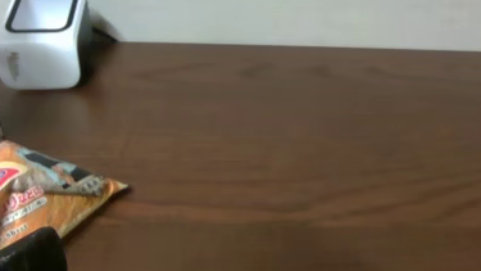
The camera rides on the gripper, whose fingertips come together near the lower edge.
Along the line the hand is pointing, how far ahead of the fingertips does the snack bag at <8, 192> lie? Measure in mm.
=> 157 mm.
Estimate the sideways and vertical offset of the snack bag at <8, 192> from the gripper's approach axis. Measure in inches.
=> Left by 7.0 in, down by 3.8 in.
